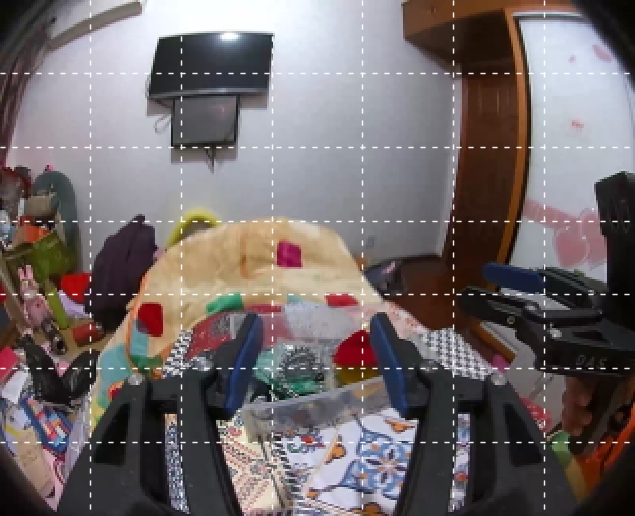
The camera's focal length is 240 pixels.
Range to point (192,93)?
1.01 meters

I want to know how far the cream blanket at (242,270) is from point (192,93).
1.11 meters

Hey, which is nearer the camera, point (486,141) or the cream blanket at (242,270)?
the cream blanket at (242,270)

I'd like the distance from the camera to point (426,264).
2.22 meters

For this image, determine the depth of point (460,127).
1.76 meters

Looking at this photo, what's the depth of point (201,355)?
0.34 meters

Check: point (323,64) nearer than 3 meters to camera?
yep

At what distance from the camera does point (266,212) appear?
1.55 meters

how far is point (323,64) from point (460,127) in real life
1.40 meters

